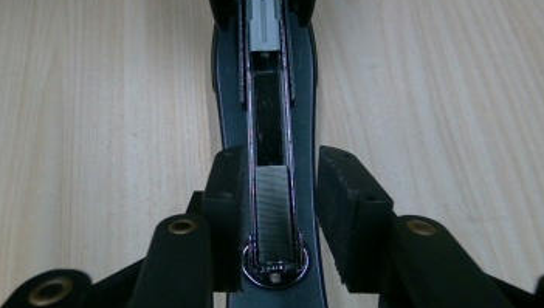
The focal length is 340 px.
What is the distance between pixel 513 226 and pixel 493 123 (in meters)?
0.05

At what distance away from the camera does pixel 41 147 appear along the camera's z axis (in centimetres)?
16.6

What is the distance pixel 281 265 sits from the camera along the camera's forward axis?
130 mm

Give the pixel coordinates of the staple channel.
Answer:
[272,192]

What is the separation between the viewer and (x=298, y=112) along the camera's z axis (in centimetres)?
16.6

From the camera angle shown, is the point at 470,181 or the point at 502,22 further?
the point at 502,22

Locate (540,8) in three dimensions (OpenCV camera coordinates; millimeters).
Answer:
(146, -79, 191)

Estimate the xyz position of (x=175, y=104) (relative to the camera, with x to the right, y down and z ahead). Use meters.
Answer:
(-0.050, -0.026, 0.173)

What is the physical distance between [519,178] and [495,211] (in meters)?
0.02

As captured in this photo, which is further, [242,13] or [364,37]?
[364,37]

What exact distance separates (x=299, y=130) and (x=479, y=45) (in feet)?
0.36

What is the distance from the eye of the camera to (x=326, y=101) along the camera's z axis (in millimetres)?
175

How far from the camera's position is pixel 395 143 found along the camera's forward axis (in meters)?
0.17

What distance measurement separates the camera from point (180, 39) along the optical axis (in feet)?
0.60

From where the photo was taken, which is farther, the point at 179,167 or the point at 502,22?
the point at 502,22

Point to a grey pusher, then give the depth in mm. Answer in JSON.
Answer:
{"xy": [264, 20], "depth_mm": 140}

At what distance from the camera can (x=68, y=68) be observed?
17.8cm

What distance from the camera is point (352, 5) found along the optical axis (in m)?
0.19

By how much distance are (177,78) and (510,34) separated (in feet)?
0.59
